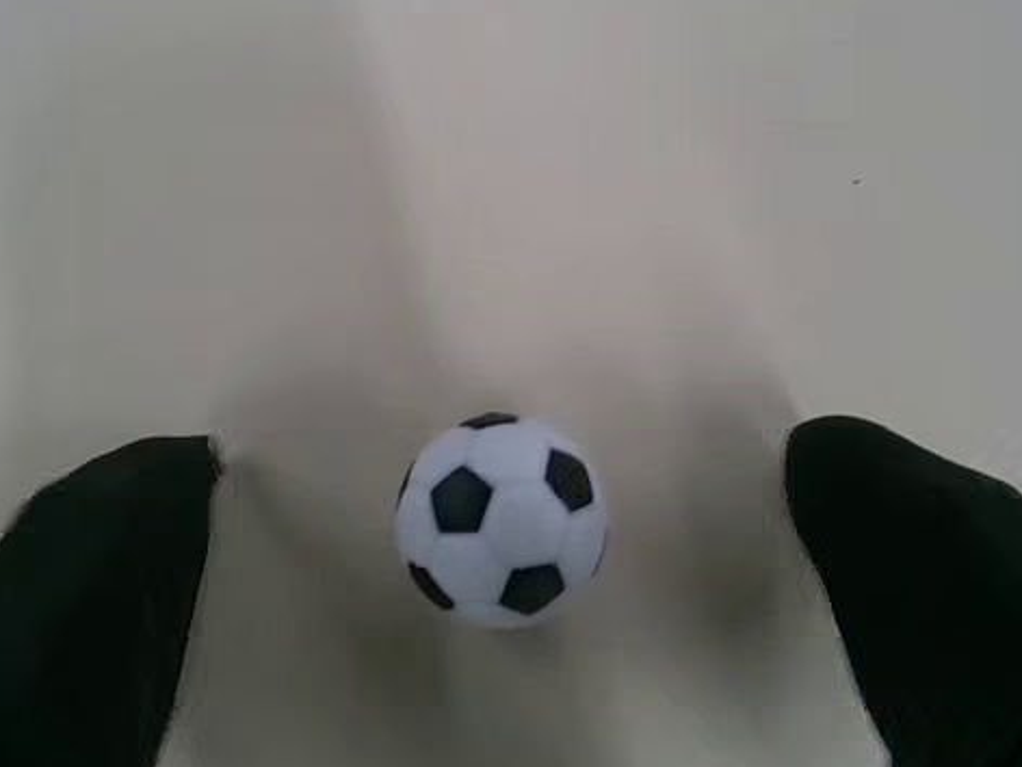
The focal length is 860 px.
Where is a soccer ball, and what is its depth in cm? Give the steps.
Position in the image: (499, 518)
Endpoints: (413, 582), (586, 459)
Size in the image = √((586 − 413)² + (582 − 459)²) = 212 px
True size ≈ 2.1 cm
Distance = focal length × true size / size in the image = 860 × 2.1 / 212 = 8.5 cm
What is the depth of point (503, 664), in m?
0.096
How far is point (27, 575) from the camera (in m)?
0.064
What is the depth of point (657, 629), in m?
0.099
